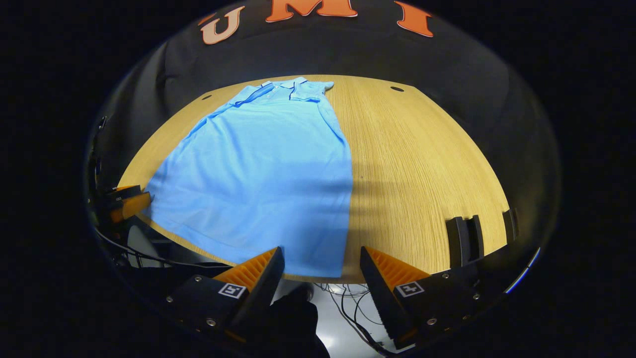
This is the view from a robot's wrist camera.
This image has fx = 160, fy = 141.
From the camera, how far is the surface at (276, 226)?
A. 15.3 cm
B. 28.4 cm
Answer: A
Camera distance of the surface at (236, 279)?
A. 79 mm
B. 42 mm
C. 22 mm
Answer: A
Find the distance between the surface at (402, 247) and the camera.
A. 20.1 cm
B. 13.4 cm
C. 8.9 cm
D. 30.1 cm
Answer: B
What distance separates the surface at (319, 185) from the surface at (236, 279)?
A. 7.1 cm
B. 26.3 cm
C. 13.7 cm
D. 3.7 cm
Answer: C
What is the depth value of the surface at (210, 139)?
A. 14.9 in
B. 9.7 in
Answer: B
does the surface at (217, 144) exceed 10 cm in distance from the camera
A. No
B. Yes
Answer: B
